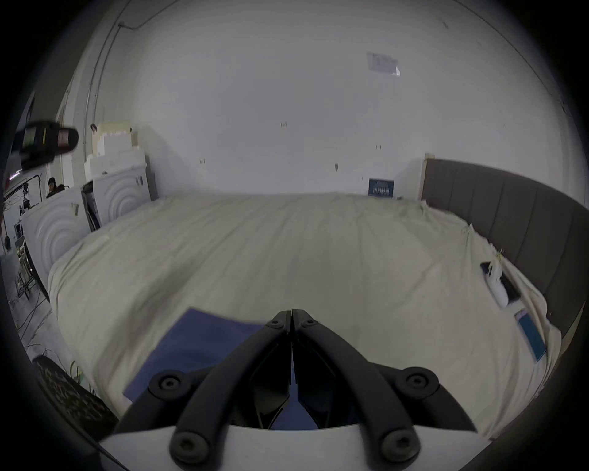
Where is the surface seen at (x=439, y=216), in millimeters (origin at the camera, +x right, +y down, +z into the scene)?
(662, -91, 613)

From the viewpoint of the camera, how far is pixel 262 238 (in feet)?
1.626

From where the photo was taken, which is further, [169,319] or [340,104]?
[340,104]

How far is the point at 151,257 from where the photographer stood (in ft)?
1.280

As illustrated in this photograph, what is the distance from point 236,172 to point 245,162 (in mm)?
103

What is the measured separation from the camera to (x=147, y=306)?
24.2 centimetres

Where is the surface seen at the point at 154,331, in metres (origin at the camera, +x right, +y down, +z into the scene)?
(-0.235, 0.160, 0.200)

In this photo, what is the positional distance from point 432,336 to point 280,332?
27.4cm

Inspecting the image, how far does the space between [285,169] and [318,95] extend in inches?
21.18

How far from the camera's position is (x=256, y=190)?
1173 mm

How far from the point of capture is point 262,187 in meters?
1.156

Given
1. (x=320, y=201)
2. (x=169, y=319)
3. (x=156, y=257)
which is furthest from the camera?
(x=320, y=201)

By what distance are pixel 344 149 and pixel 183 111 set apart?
4.188 feet

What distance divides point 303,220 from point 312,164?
0.595m

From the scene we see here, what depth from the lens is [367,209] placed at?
72.0 cm

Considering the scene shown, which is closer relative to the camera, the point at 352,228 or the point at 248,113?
the point at 352,228

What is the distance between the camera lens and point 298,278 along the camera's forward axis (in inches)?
13.50

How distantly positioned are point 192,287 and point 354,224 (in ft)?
1.698

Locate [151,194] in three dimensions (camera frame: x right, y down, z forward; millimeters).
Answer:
(-1341, -390, 1237)

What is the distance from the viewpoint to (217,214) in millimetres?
704

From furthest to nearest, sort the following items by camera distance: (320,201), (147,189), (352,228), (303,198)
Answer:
(147,189), (303,198), (320,201), (352,228)

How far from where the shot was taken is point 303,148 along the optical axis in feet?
3.318
